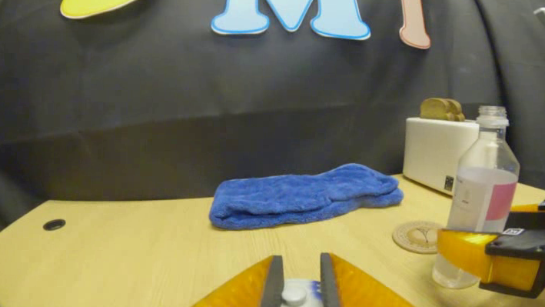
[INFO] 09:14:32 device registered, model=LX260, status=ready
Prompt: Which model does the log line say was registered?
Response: The registered model is LX260.

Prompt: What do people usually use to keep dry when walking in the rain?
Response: An umbrella

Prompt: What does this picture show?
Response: A light wooden table holds a folded blue towel, a white toaster, a clear bottle and a round flat disc in front of a dark backdrop, with gripper fingers in the foreground.

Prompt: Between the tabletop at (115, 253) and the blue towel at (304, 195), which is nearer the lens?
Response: The tabletop.

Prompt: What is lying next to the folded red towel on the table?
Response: The folded towel is blue, not red.

